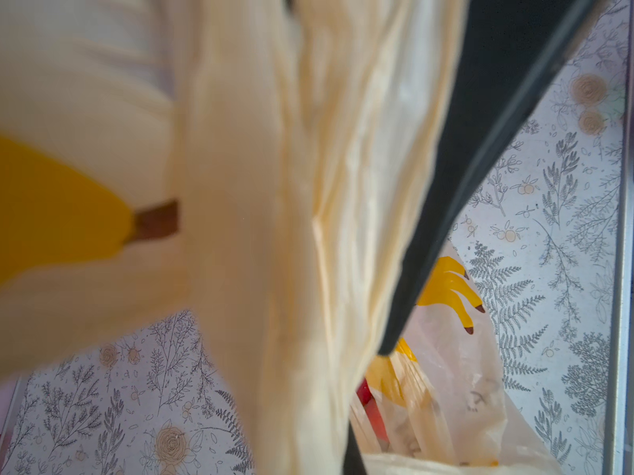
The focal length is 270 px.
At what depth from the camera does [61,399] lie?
14.59 inches

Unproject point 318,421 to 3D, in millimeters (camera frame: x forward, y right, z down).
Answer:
(72, 0, 48)

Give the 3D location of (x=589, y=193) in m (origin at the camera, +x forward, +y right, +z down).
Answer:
(0.297, 0.316, -0.047)

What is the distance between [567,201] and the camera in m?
0.300

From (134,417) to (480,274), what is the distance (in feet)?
1.534

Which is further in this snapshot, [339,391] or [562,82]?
[562,82]

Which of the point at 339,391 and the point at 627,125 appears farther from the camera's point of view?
the point at 627,125

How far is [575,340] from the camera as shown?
27.4 centimetres

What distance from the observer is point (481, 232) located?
311 mm

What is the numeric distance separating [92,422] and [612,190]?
70.1 centimetres

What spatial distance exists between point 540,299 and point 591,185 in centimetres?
14.0

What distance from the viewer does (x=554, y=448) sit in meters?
0.259

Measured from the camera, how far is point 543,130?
319mm

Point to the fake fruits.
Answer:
(367, 396)

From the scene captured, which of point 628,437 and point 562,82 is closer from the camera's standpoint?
point 628,437

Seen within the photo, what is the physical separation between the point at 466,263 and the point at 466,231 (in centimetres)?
3.7

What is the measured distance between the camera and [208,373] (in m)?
0.339

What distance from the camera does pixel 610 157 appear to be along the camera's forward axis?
300 millimetres
